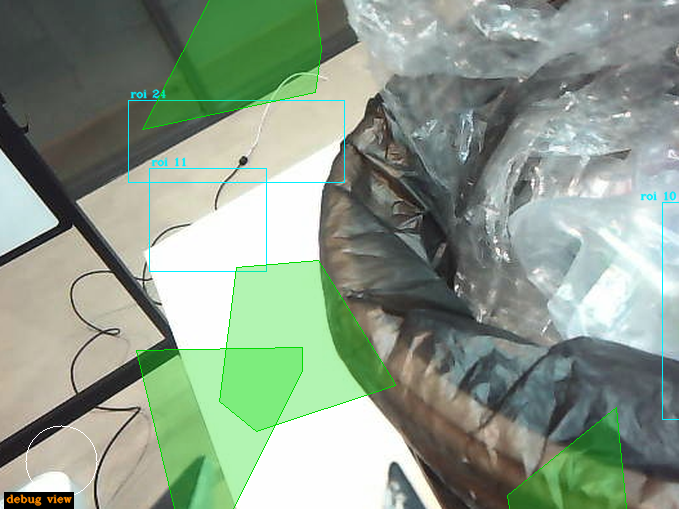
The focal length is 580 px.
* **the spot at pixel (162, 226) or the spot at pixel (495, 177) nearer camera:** spot at pixel (495, 177)
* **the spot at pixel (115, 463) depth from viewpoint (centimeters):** 152.3
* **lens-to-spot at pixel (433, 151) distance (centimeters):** 21.3
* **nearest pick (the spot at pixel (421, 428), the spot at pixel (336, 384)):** spot at pixel (421, 428)
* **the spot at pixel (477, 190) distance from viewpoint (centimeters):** 22.5
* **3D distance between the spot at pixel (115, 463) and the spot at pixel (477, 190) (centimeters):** 154.4
